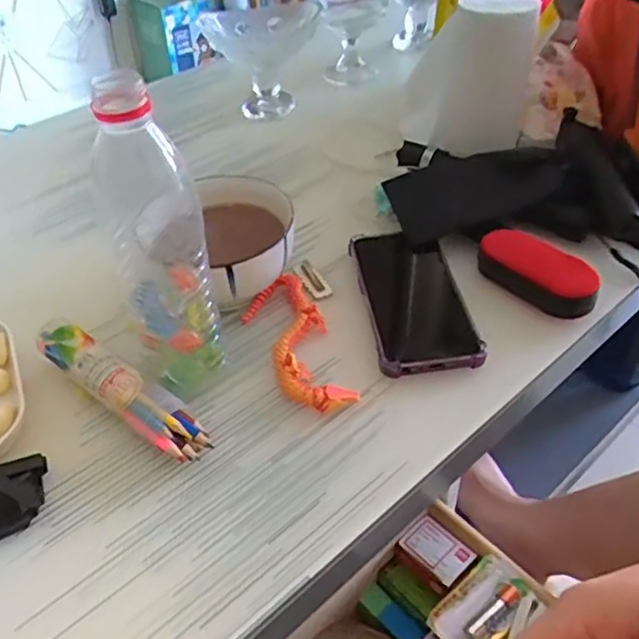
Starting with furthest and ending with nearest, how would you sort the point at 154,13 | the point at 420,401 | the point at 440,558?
1. the point at 154,13
2. the point at 440,558
3. the point at 420,401

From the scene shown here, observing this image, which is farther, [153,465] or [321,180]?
[321,180]

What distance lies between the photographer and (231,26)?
2.344 ft

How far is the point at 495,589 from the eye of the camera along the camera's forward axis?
0.466 metres

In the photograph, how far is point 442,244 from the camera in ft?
1.699

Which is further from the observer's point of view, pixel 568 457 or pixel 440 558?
pixel 568 457

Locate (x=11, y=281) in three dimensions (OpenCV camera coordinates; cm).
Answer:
(-32.7, -4.0, 67.3)

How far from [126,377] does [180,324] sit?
52mm

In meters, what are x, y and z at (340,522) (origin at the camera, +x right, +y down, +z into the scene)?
(0.013, 0.125, 0.391)

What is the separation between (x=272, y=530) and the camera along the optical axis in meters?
0.389

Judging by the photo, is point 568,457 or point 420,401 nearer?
point 420,401

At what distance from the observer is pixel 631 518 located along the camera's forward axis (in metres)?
0.468

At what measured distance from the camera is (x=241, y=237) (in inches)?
21.61

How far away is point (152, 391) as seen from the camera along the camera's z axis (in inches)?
17.37

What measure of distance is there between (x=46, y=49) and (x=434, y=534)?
4.350 ft

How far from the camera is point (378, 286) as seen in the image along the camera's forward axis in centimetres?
119.3

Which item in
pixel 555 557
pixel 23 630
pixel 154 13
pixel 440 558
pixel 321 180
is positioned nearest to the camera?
pixel 23 630

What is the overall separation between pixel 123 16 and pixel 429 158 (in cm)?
109.5

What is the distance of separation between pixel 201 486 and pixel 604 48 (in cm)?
41.5

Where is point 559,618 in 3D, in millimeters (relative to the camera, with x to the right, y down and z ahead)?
(92, 114, 242)

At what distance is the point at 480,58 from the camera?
53.3cm

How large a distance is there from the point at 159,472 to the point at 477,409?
223mm

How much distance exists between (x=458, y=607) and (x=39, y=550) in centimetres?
29.1
